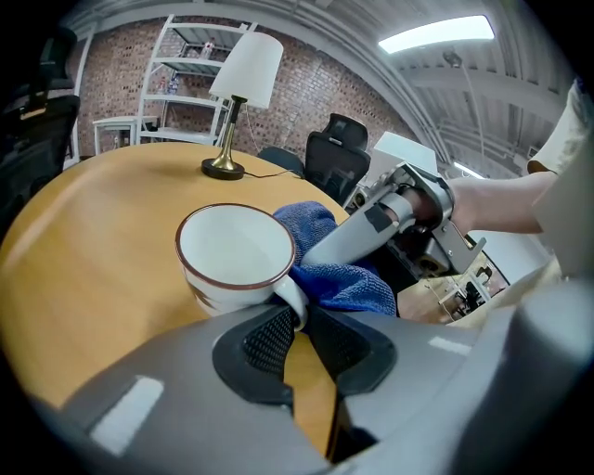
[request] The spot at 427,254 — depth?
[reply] The camera is separated from the spot at 427,254 by 93 millimeters.
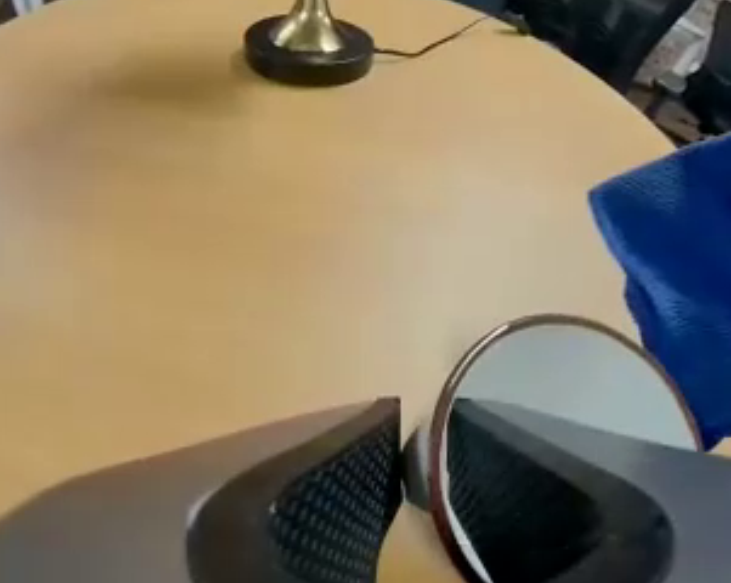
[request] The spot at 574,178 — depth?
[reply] The camera is separated from the spot at 574,178 by 275 millimeters.
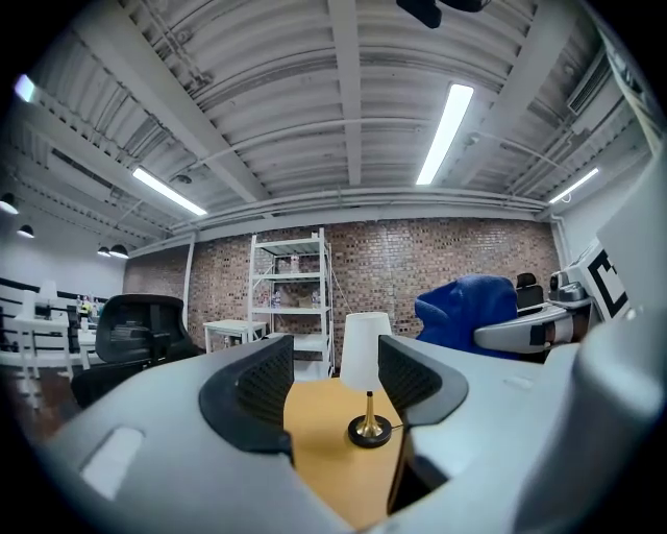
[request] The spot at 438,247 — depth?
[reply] The camera is separated from the spot at 438,247 by 2272 millimeters.
